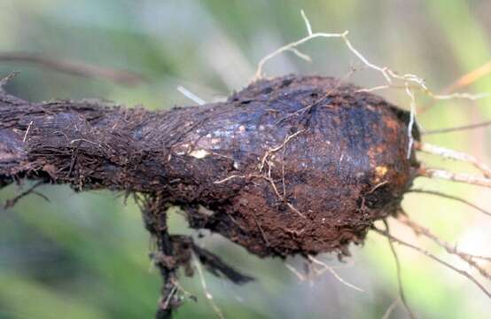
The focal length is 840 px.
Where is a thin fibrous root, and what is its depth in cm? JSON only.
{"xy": [333, 273], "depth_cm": 12.2}
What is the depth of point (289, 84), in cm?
12.5
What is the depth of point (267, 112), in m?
0.118
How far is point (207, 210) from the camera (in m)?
0.124
